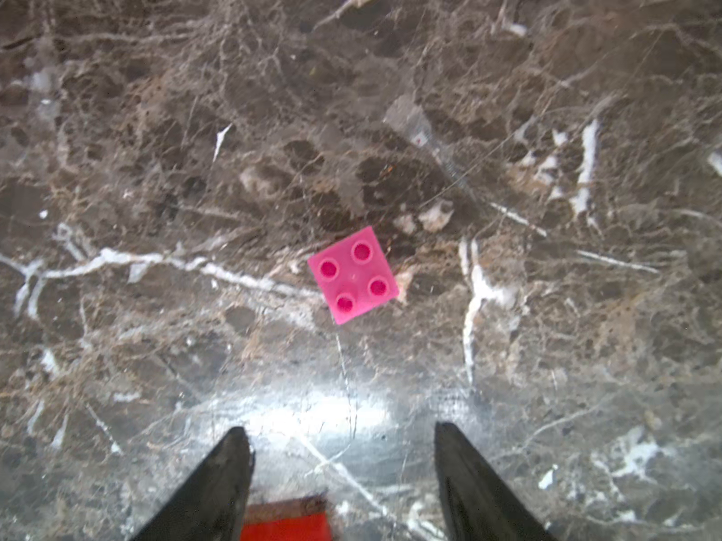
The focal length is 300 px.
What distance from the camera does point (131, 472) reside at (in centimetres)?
17.1

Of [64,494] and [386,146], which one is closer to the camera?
[386,146]

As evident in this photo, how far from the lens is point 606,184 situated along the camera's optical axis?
0.149 m

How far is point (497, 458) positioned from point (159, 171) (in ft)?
0.744

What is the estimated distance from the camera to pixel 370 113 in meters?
0.143

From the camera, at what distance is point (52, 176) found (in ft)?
0.476

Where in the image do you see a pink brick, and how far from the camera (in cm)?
[353,276], 13.5 cm

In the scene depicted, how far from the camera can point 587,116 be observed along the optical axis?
5.70 inches

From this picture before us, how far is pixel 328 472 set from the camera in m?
0.172

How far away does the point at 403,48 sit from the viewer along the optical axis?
5.48 inches

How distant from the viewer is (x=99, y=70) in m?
0.138

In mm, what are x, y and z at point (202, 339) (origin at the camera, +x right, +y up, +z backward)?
(-86, -35, -159)

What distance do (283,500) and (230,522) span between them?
113mm

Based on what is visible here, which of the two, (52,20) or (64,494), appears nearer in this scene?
(52,20)

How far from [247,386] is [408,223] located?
11.9 centimetres

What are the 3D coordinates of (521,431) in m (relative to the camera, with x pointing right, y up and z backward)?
(0.085, -0.081, -0.169)

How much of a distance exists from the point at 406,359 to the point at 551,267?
0.083 m
